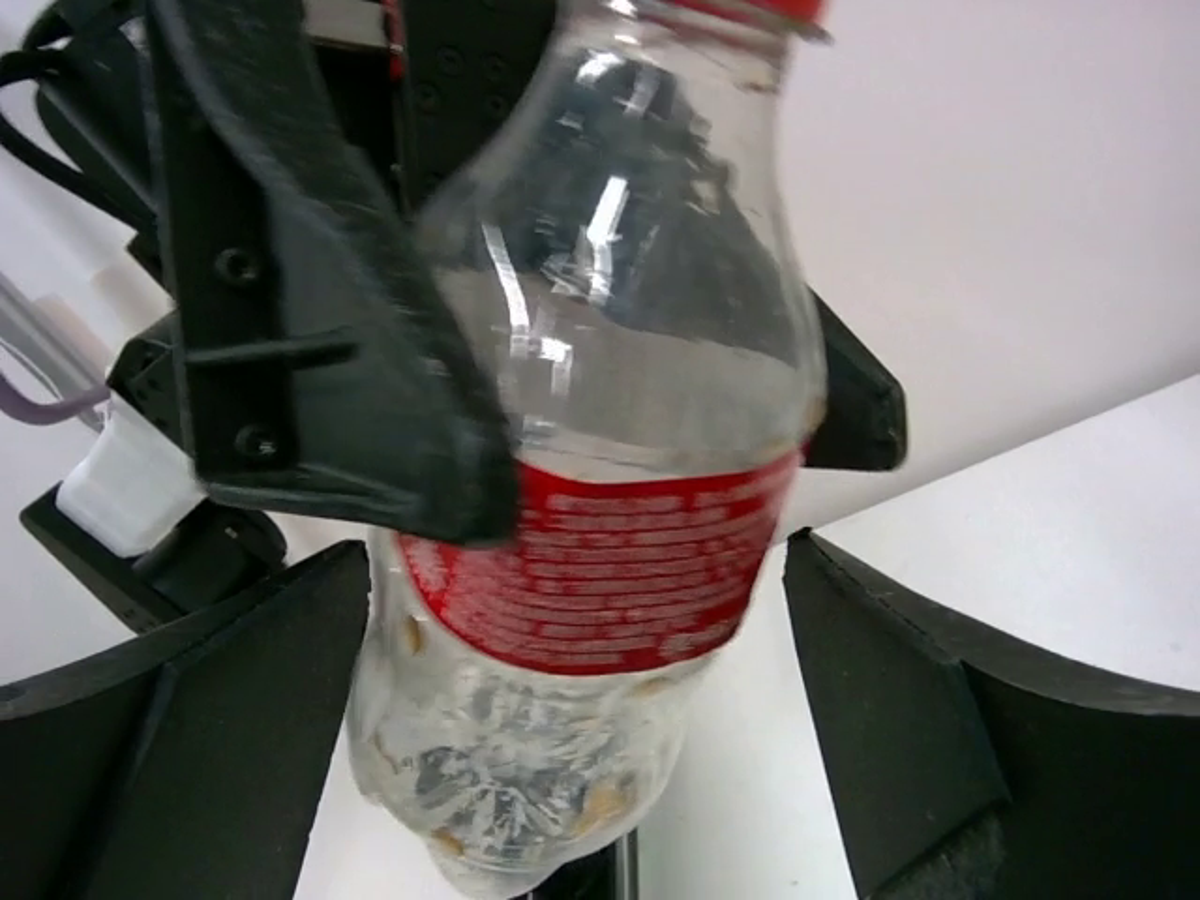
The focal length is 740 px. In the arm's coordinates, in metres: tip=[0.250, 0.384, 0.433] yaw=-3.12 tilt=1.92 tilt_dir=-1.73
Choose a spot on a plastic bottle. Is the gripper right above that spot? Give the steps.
Plastic bottle: at (544, 764)
Spot straight below the gripper: (577, 551)
Error right in the image ≈ -0.009 m
Error up in the image ≈ -0.043 m
Image right, in the arm's axes = (cos(yaw), sin(yaw)) = (cos(-3.12), sin(-3.12)) = (-1.000, -0.022)
Image up, in the arm's axes = (-sin(yaw), cos(yaw)) = (0.022, -1.000)
Move = error right * image right + error up * image up = -0.009 * (-1.000, -0.022) + (-0.043) * (0.022, -1.000) = (0.008, 0.043) m
Target = tip + move = (0.250, 0.384) + (0.008, 0.043) = (0.258, 0.427) m
Distance to move = sqrt(0.008^2 + 0.043^2) = 0.044 m
Lined up (within 0.02 m)? 0.044 >= 0.02, so no
